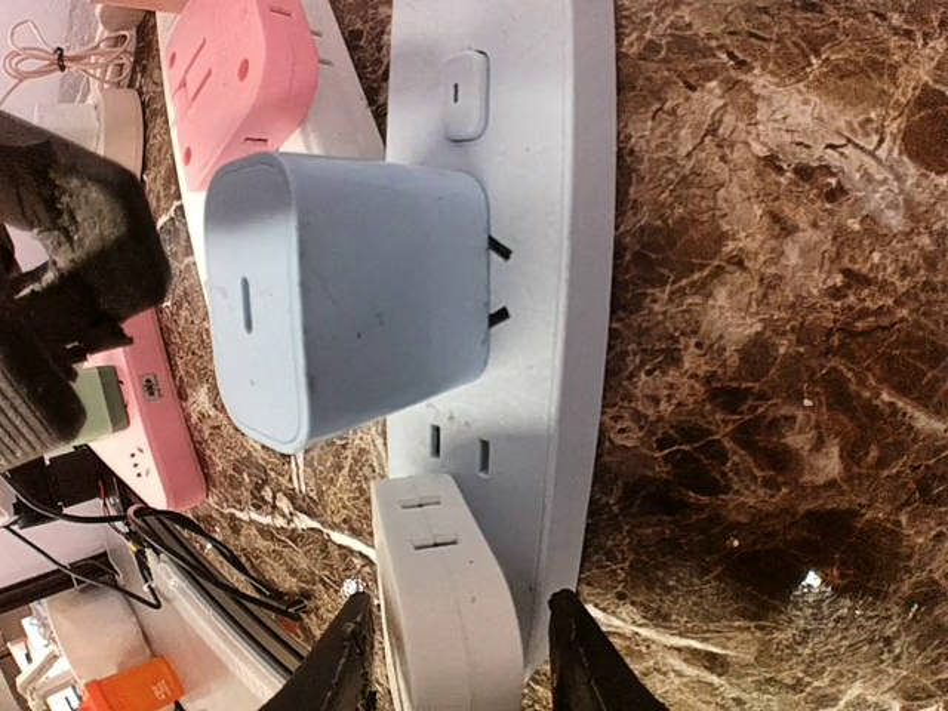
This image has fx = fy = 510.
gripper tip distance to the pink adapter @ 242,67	13.2 centimetres
